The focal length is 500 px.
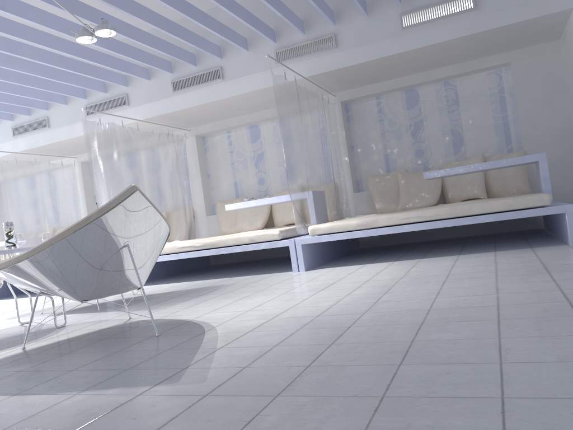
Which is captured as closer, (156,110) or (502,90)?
(502,90)

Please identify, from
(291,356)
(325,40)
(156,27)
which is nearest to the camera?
(291,356)

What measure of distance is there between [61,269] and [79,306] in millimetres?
2004

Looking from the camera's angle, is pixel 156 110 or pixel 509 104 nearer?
pixel 509 104

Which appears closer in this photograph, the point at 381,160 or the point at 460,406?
the point at 460,406

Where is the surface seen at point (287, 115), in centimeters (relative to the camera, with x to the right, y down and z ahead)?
(1, -95, 475)

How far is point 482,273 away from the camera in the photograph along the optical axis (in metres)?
2.94

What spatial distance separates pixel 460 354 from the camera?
4.87 feet

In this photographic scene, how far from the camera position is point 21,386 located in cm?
185

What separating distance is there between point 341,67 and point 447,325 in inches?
156

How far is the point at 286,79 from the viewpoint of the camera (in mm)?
4802

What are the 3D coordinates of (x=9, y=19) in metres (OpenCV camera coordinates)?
(-2.48, -1.74, 4.43)

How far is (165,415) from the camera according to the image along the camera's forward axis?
132cm

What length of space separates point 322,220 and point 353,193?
1303 millimetres

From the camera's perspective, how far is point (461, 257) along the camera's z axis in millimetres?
3867

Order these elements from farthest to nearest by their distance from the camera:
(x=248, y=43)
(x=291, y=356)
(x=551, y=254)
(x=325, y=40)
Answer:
(x=248, y=43)
(x=325, y=40)
(x=551, y=254)
(x=291, y=356)

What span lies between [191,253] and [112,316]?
5.20 feet

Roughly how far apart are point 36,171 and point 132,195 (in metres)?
5.72

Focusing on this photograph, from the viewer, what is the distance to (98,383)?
1734 millimetres

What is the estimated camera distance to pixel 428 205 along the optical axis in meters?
5.67

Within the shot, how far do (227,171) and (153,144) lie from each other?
1228 mm

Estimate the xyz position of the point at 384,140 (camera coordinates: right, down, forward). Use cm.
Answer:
(125, -95, 633)

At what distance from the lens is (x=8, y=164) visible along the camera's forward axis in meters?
6.91
